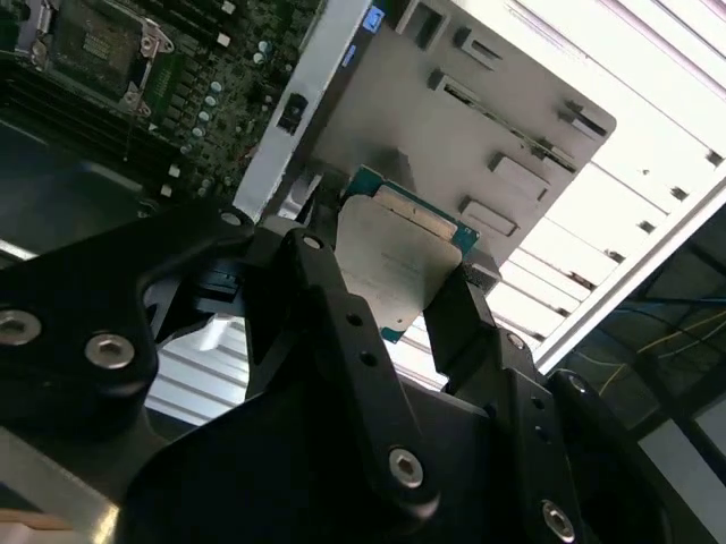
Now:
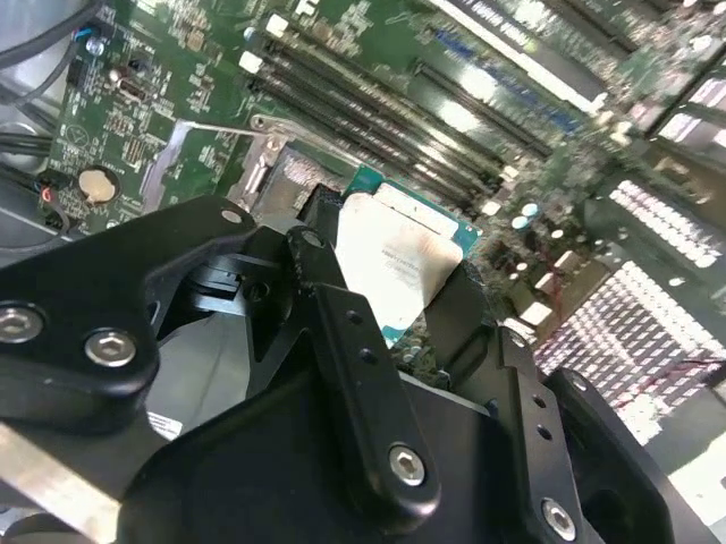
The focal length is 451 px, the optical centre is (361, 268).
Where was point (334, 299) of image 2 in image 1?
on the gripper
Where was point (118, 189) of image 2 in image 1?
out of view
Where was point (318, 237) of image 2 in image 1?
on the gripper
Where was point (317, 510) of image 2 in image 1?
on the gripper
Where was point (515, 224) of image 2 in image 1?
[255, 60]
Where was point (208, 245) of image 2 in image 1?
on the gripper
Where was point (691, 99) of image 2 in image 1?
out of view
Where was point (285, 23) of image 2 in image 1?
out of view
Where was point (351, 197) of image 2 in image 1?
moved
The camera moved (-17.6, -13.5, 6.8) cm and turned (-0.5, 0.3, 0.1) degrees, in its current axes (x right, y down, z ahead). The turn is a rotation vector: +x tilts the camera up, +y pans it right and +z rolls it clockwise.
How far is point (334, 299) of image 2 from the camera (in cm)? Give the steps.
Same point in image 1: it moves with the camera, so can't triangulate
Estimated depth: about 9.1 cm
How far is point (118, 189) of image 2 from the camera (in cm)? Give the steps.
Same point in image 1: out of view, so can't triangulate
Estimated depth: about 26.4 cm
